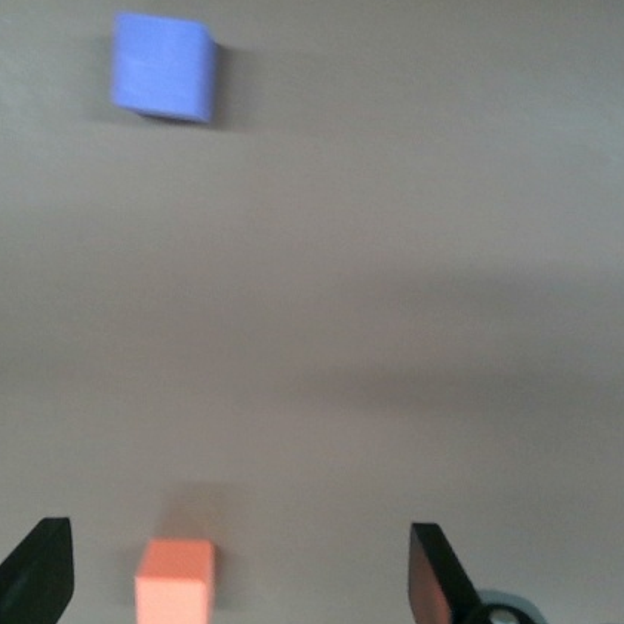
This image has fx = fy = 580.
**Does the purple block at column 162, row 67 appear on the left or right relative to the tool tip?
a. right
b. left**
b

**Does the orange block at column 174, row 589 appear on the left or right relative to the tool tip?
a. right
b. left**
b

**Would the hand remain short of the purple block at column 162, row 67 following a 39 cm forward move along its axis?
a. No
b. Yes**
a

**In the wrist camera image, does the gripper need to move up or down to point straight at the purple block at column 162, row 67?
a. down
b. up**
b

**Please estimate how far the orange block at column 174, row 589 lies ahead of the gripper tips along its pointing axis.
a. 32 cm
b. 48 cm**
a

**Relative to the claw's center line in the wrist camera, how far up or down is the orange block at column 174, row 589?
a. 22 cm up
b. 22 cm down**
b

